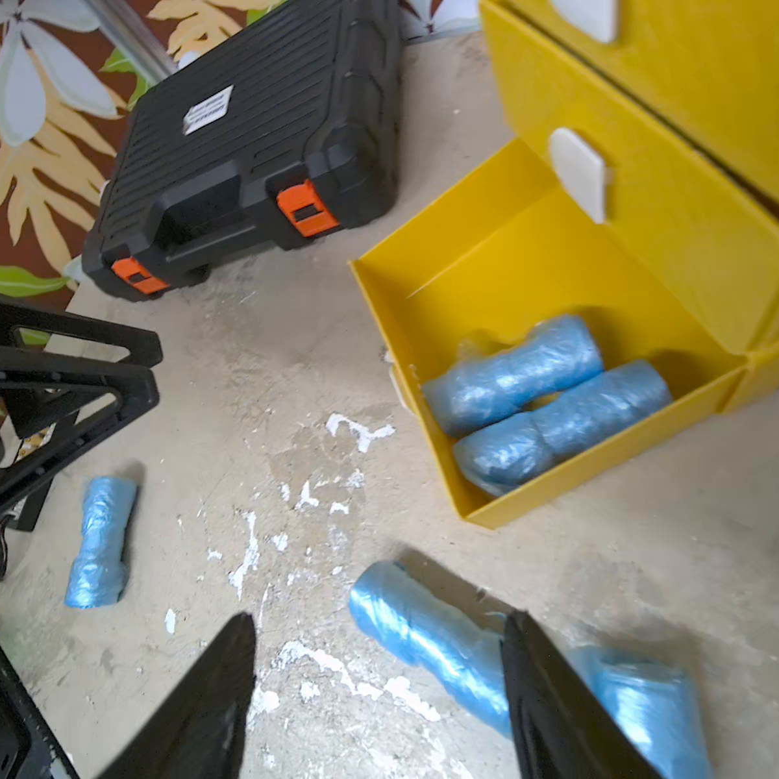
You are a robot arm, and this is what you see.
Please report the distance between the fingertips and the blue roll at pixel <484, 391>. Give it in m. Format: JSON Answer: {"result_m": 0.181}
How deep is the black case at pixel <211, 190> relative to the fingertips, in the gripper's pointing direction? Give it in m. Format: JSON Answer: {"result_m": 0.398}
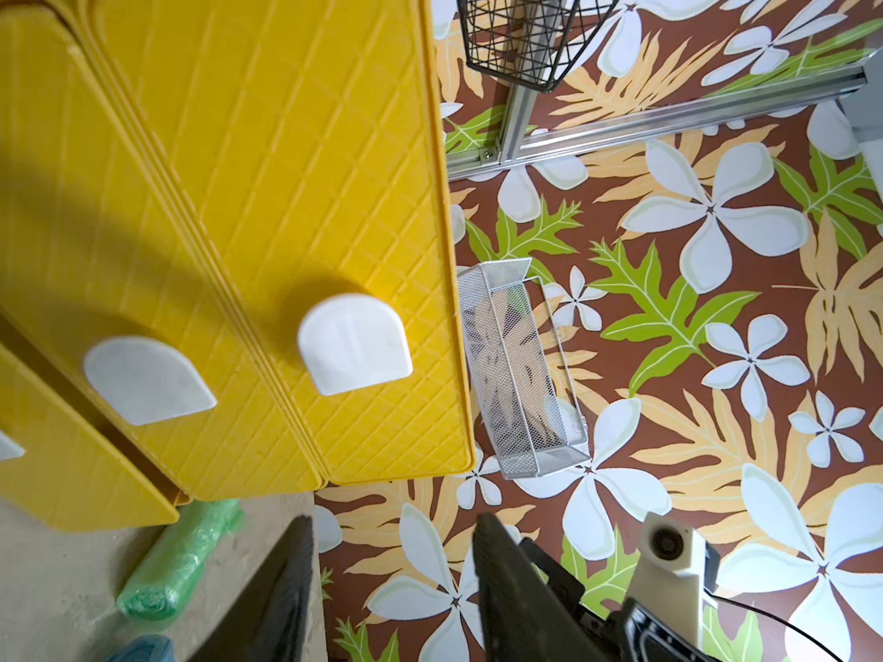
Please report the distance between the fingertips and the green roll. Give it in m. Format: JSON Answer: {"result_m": 0.218}
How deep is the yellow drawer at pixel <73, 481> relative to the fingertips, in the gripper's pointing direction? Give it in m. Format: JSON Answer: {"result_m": 0.054}
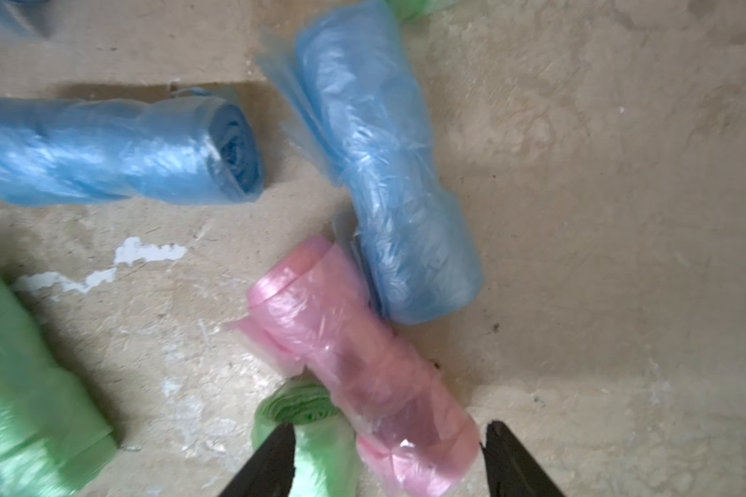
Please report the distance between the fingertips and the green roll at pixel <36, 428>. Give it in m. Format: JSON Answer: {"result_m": 0.153}
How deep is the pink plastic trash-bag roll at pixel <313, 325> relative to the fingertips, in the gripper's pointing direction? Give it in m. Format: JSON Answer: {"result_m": 0.026}
